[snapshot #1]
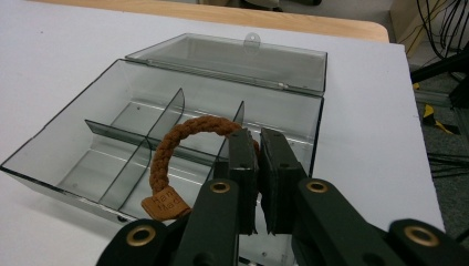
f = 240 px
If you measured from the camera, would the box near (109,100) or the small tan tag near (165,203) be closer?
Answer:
small tan tag
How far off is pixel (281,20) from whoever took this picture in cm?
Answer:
38.1
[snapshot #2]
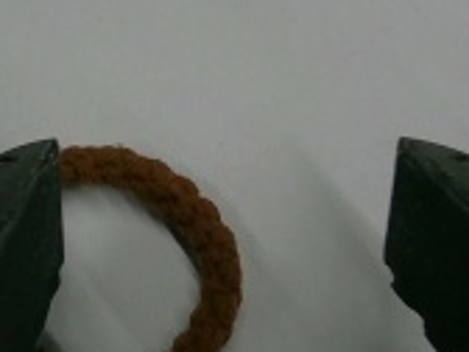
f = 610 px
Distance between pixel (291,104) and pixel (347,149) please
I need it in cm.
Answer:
1.5
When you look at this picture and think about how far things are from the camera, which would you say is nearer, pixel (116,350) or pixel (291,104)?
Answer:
pixel (116,350)
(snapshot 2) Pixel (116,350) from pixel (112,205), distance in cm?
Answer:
2.8
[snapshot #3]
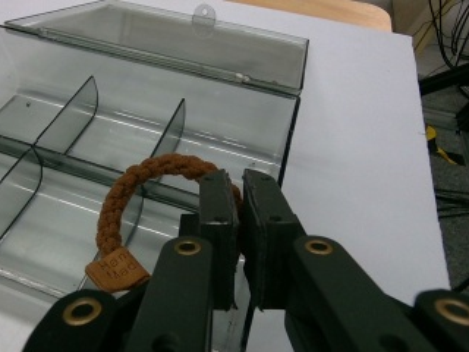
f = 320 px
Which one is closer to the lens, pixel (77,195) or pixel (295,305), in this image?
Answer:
pixel (295,305)
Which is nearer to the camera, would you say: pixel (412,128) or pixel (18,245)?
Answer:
pixel (18,245)
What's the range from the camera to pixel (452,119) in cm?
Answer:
125.3
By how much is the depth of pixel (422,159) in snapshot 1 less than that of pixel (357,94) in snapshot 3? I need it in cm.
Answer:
5.0
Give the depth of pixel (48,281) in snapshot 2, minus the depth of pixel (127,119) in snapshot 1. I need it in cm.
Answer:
-14.2
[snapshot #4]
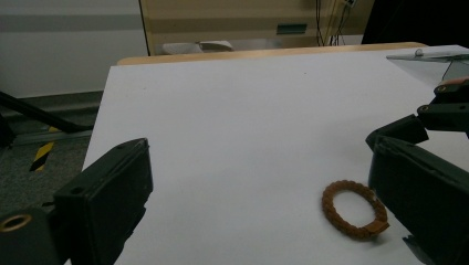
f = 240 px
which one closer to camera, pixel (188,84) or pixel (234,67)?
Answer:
pixel (188,84)
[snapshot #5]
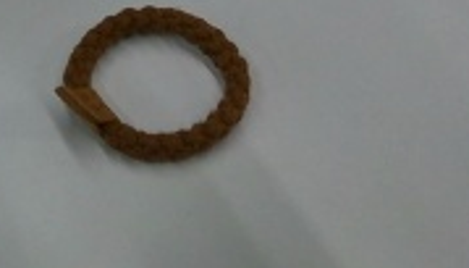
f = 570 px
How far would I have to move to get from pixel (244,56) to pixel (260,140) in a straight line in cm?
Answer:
3.0
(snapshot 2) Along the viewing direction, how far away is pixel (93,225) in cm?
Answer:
11.8
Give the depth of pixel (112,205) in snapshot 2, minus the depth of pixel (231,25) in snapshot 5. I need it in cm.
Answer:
-6.4
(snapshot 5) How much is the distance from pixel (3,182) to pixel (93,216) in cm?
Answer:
2.7
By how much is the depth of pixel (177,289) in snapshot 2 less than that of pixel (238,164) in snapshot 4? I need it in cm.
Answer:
12.2
